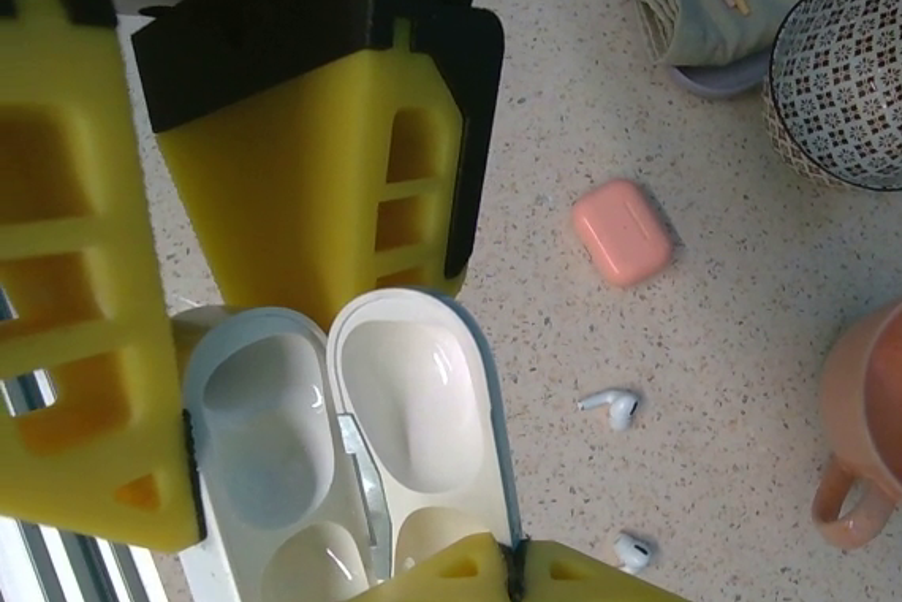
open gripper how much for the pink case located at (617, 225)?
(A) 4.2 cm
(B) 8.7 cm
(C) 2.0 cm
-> A
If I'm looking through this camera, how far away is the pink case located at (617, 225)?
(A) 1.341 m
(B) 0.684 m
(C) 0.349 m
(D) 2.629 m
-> C
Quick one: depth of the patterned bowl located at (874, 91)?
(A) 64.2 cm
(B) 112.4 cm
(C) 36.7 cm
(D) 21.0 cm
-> C
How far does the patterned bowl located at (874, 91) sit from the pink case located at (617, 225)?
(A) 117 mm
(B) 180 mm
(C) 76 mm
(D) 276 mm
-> B
